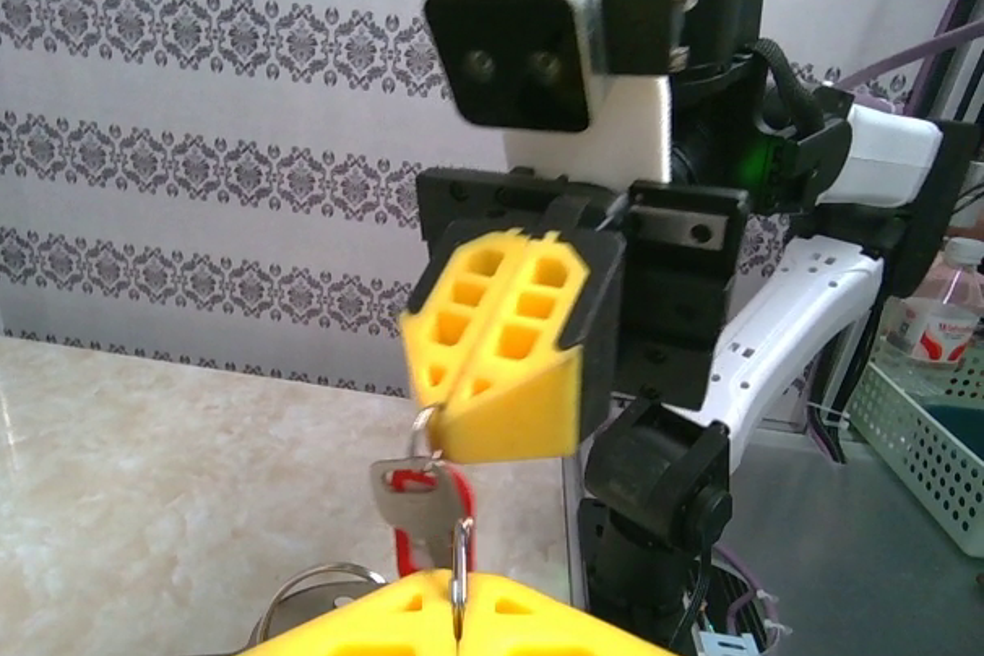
- Measure how far the key at (413, 481) is from the gripper's fingertips. No need to be exact.
- Approximately 0.05 m.
